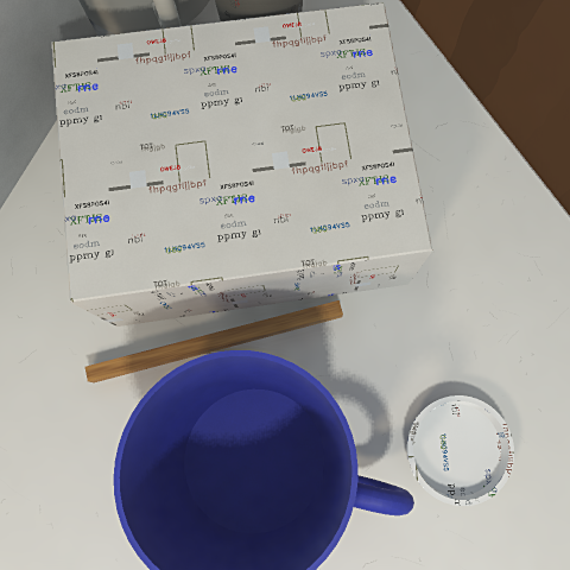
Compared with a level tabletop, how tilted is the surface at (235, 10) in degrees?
89°
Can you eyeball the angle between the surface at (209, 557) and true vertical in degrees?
5°
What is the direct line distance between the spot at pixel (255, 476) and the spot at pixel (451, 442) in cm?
10.4 cm
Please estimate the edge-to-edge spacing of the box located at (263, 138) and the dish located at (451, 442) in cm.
6.5 cm
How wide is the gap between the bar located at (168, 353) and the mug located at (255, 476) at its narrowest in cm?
2.0 cm
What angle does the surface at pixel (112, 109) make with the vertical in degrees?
90°
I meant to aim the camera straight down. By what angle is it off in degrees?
12°
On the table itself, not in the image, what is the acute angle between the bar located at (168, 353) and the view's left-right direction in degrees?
14°
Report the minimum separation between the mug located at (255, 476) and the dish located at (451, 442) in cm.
2.1 cm
